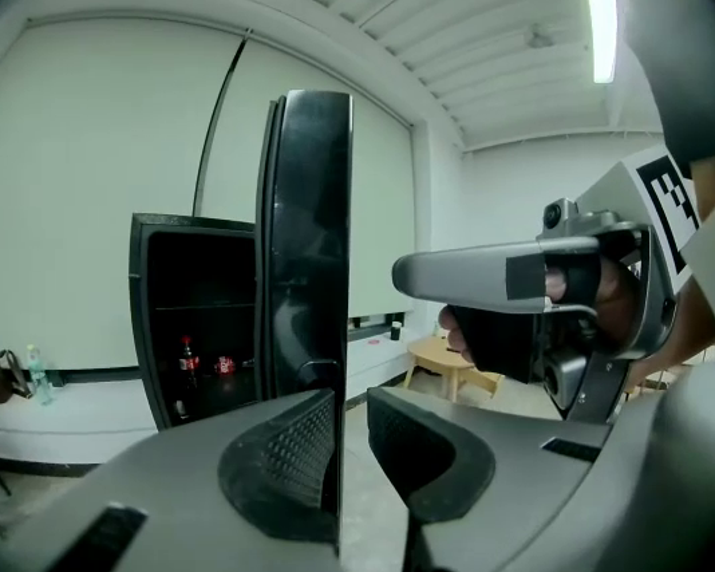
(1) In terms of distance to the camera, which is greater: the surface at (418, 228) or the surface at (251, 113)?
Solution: the surface at (418, 228)
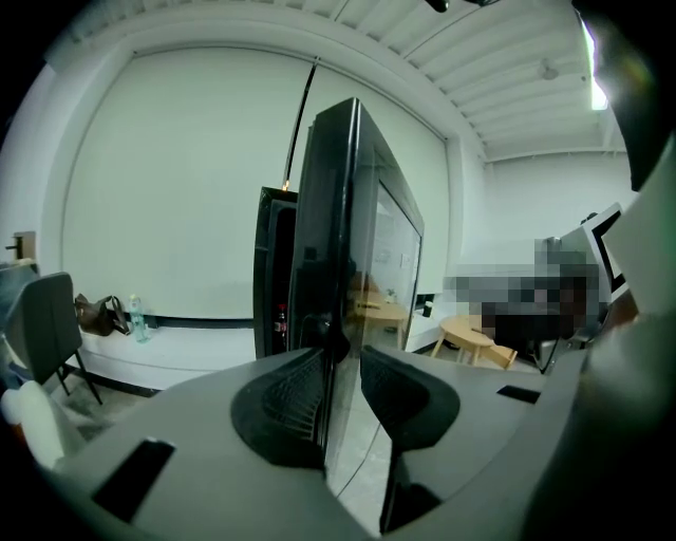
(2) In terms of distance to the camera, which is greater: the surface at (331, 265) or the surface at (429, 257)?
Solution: the surface at (429, 257)
